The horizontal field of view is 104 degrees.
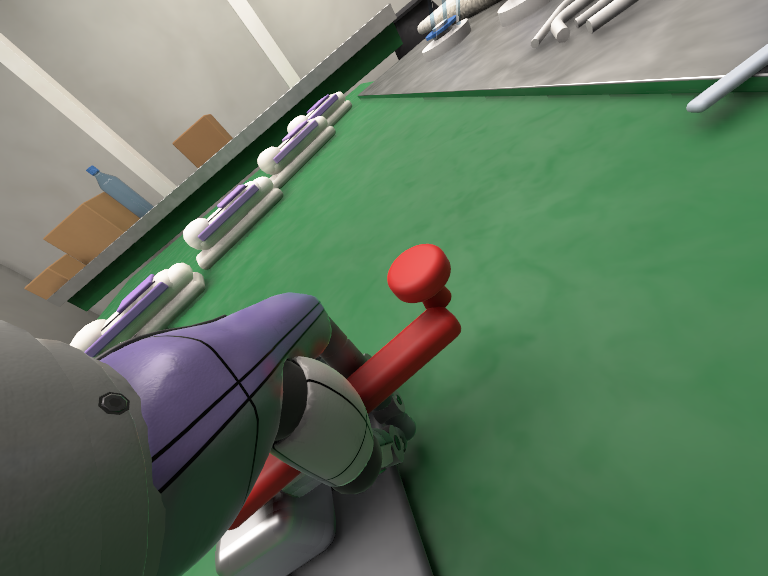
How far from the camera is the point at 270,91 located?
2029 millimetres

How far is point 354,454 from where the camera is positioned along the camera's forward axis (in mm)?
96

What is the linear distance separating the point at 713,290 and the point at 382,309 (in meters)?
0.20

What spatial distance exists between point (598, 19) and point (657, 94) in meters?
0.17

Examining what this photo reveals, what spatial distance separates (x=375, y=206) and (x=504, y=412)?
327 mm

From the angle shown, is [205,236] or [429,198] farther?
[205,236]

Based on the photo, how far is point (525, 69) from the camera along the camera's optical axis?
0.41 meters

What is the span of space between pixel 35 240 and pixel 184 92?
1458 mm

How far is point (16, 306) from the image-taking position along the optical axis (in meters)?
1.99

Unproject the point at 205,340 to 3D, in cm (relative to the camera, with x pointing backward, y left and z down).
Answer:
(-6.8, 4.0, 1.2)

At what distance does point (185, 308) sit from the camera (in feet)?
2.01

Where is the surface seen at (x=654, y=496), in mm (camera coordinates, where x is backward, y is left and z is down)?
(-113, -101, 78)

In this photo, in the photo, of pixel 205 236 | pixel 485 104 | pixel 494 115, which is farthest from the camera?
pixel 205 236

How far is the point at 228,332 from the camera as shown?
2.96 inches

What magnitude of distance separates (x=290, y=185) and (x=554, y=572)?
869mm

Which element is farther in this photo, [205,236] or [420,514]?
[205,236]

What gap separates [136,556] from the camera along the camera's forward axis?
40 millimetres

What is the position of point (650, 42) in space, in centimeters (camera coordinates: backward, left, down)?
(-28.3, -25.1, -23.1)

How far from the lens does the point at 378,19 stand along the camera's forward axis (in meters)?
1.35

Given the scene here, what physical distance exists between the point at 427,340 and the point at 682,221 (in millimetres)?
169

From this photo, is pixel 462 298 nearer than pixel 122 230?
Yes

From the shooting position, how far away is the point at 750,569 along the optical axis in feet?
0.30

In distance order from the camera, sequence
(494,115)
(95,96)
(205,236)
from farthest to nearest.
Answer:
(95,96)
(205,236)
(494,115)
